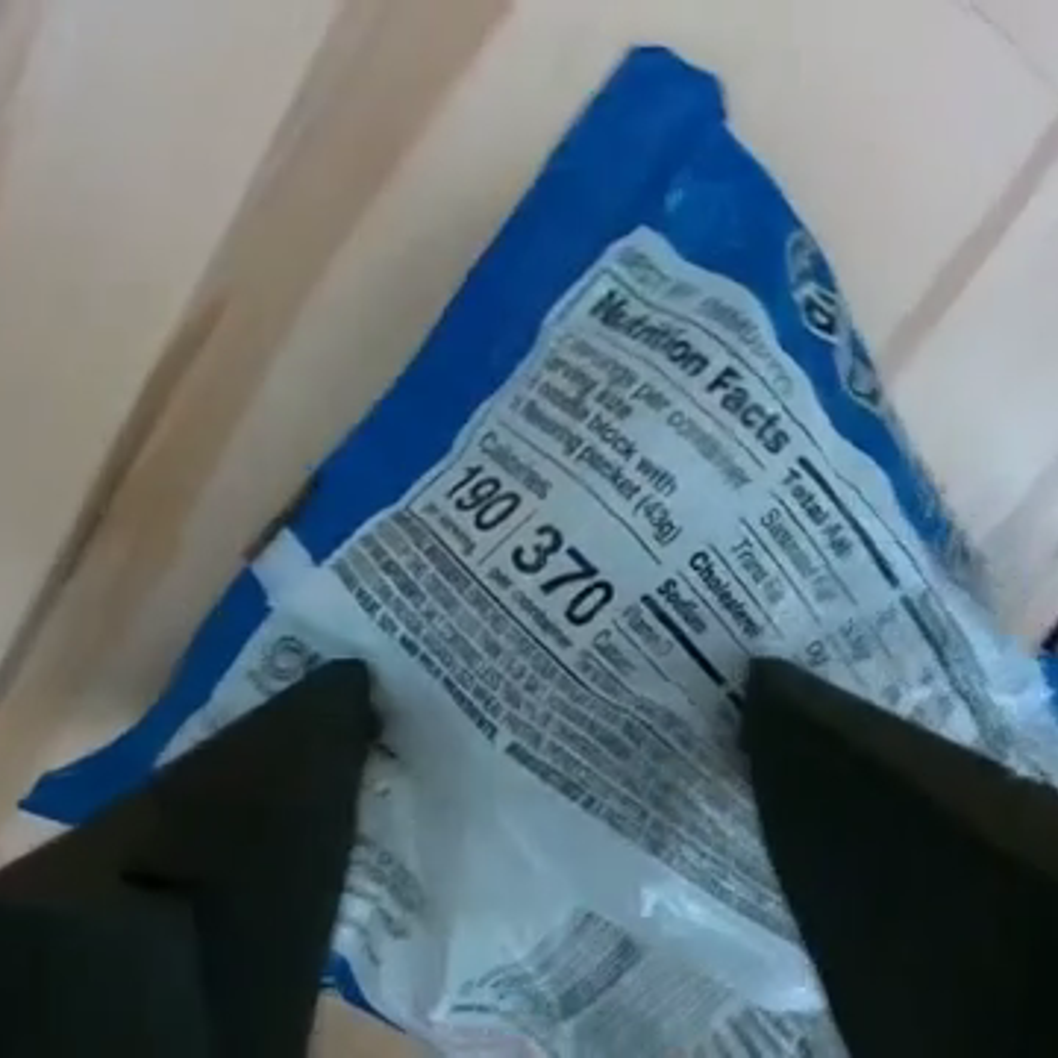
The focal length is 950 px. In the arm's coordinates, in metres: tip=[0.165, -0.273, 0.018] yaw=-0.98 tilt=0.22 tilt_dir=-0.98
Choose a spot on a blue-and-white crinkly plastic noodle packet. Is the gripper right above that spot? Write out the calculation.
Blue-and-white crinkly plastic noodle packet: pixel (692, 559)
Where the gripper would land: (550, 702)
Gap right in the picture ≈ 0.014 m
Gap up in the picture ≈ 0.019 m
Picture right, in the arm's axes = (cos(yaw), sin(yaw)) = (cos(-0.98), sin(-0.98)) = (0.557, -0.830)
Picture up, in the arm's axes = (-sin(yaw), cos(yaw)) = (0.830, 0.557)
Move = gap right × picture right + gap up × picture up = 0.014 × (0.557, -0.830) + 0.019 × (0.830, 0.557) = (0.024, -0.001) m
New position = tip + move = (0.165, -0.273) + (0.024, -0.001) = (0.189, -0.274) m
Length of the move = √(0.024² + (-0.001)²) = 0.024 m
Lined up (within 0.02 m)? 0.024 ≥ 0.02, so no
